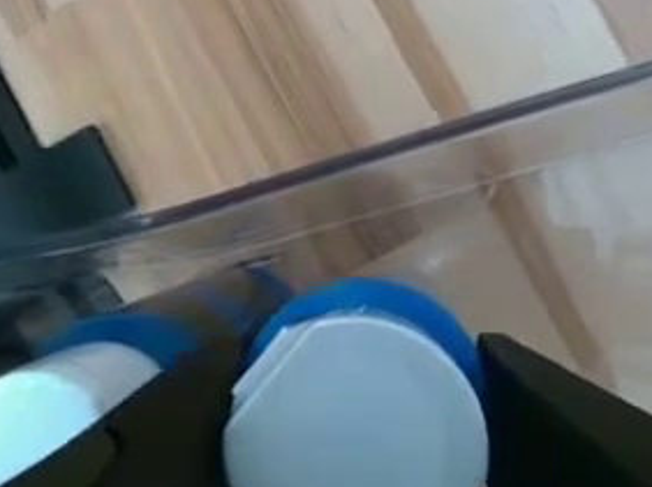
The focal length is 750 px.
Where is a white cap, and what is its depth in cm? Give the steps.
Position in the image: (352, 439)
Opposite edges: (225, 447), (486, 447)
Size in the image = 486 - 225 = 261 px
Real size: about 2.6 cm
Distance = focal length * real size / size in the image = 750 * 2.6 / 261 = 7.5 cm
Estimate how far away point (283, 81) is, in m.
0.192
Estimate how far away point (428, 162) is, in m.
0.185
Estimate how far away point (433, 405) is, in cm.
7.6
